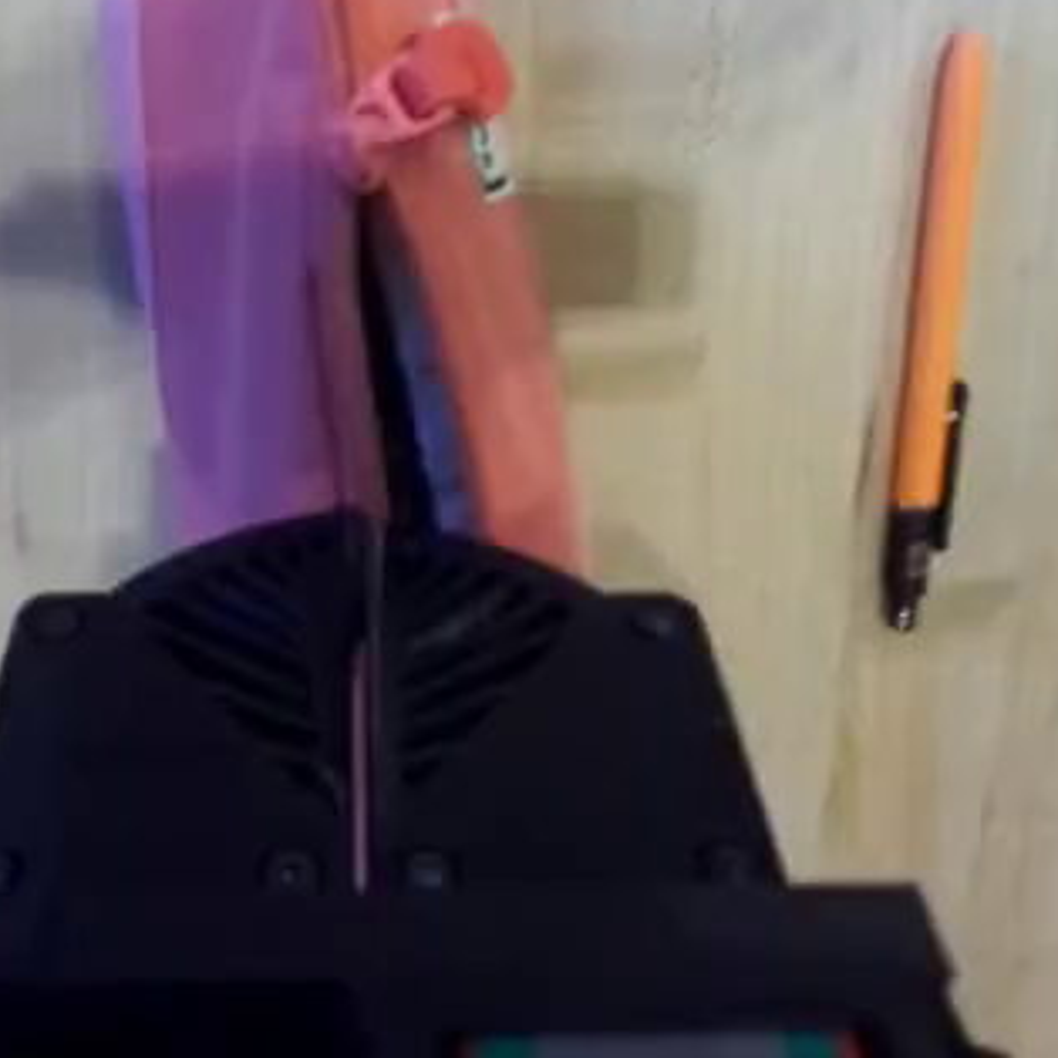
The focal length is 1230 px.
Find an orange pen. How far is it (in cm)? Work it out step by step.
Location: (935, 395)
Edge pixels: (908, 629), (975, 36)
Size in the image = sqrt((975 - 908)**2 + (629 - 36)**2) = 597 px
Real size ~ 14.5 cm
Depth = focal length * real size / size in the image = 1230 * 14.5 / 597 = 29.9 cm
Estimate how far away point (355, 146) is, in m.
0.19
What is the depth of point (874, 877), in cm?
34.0
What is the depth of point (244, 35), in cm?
21.2
